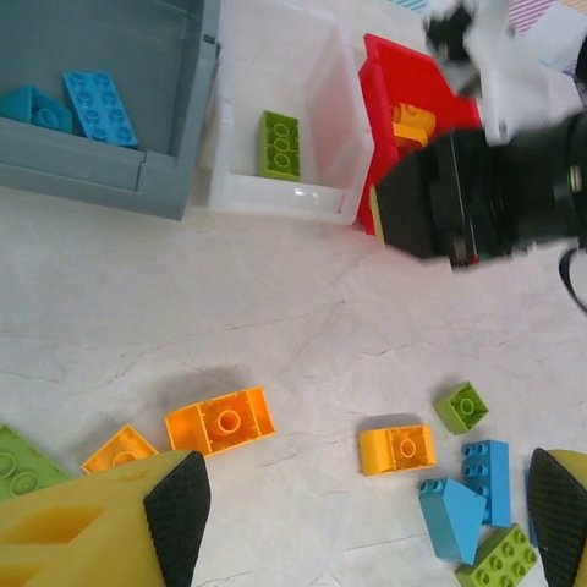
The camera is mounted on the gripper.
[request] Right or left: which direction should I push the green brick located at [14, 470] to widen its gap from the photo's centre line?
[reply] left
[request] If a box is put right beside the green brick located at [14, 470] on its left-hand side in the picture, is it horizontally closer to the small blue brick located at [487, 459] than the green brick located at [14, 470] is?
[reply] no
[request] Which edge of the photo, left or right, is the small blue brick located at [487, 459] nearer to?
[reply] right
